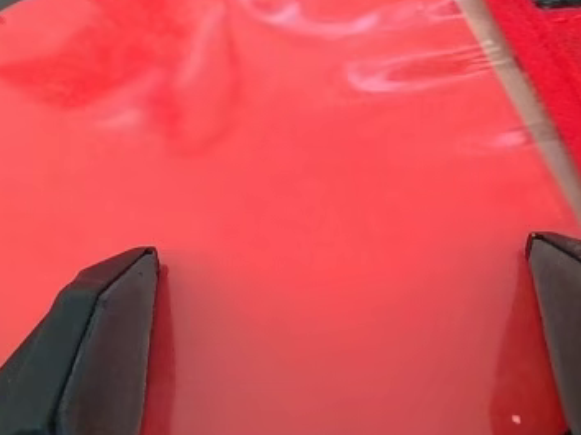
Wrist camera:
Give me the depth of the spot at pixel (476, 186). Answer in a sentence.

It's roughly 137 millimeters from the lens.

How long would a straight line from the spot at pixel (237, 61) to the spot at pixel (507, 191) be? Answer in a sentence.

They're about 70 millimeters apart.

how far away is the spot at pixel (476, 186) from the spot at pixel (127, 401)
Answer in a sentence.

It comes to 83 millimeters.

